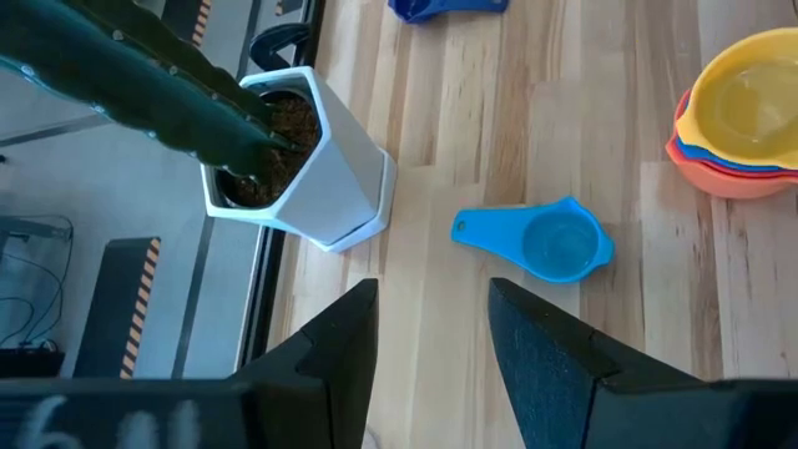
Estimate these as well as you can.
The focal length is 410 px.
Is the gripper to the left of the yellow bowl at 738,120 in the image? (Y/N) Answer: Y
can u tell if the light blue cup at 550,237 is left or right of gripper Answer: For alignment with the light blue cup at 550,237, the direction of travel is right.
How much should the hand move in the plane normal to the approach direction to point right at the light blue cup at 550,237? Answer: The alignment correction needed for the light blue cup at 550,237 in the gripper's frame is 11 cm to the right and 6 cm down.
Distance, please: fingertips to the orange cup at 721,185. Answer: The gap between the jaw tips and the orange cup at 721,185 is about 26 cm.
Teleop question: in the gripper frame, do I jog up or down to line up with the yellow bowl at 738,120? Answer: In the end effector's frame, pointing straight at the yellow bowl at 738,120 requires the gripper to move up.
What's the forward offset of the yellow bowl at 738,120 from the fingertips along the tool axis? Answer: Along the gripper's pointing direction, the yellow bowl at 738,120 lies ahead of the fingertips by 17 cm.
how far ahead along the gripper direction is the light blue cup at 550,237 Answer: In the gripper's forward direction, the gap from the tips to the light blue cup at 550,237 measures 21 cm.
